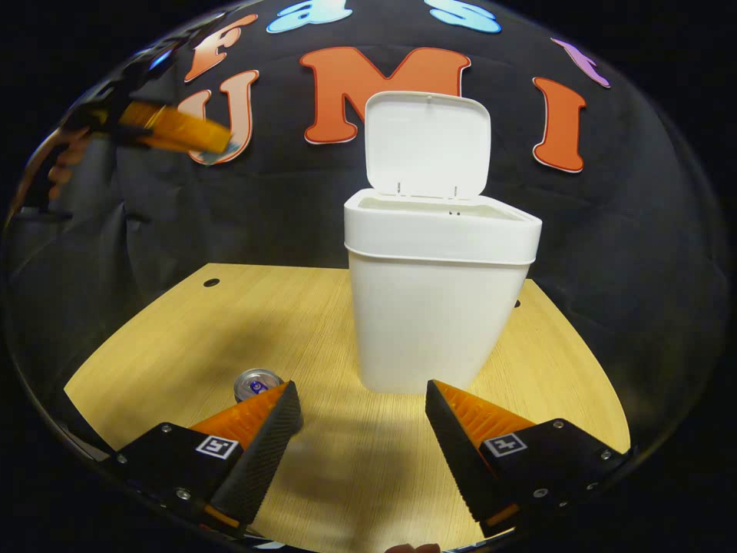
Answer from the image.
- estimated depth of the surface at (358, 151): 0.477 m.
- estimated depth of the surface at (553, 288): 0.632 m.
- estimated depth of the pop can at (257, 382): 0.216 m.
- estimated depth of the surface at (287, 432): 0.107 m.
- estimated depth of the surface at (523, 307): 0.515 m.
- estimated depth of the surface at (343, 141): 0.463 m.
